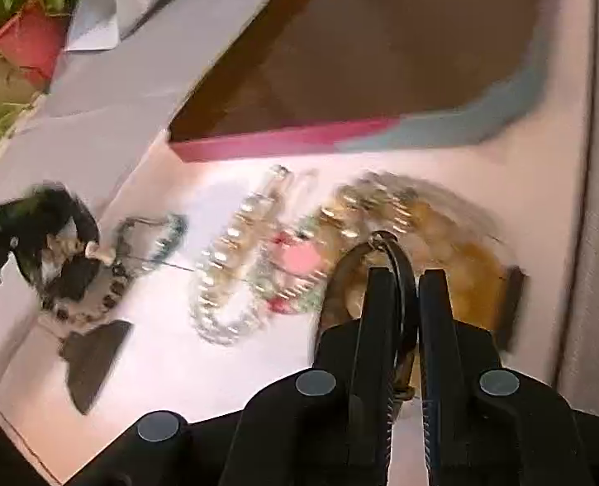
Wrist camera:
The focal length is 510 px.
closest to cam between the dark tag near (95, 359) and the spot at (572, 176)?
The spot at (572, 176)
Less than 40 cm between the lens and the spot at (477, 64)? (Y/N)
Y
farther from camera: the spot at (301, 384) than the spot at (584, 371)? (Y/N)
N
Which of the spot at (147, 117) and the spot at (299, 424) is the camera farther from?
The spot at (147, 117)
